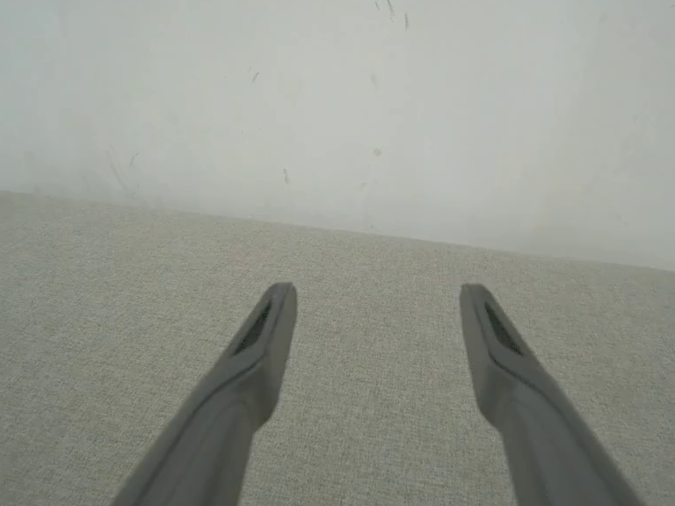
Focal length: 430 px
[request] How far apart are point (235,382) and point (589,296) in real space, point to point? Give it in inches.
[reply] About 14.1 in
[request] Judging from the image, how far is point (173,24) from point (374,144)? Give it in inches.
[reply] About 10.7 in
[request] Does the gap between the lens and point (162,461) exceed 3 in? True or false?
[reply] False
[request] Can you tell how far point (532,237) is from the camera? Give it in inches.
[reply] About 21.3 in
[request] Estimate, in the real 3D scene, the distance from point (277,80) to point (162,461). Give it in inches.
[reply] About 20.9 in
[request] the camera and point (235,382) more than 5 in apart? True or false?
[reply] False
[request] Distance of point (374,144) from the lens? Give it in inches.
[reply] About 21.4 in
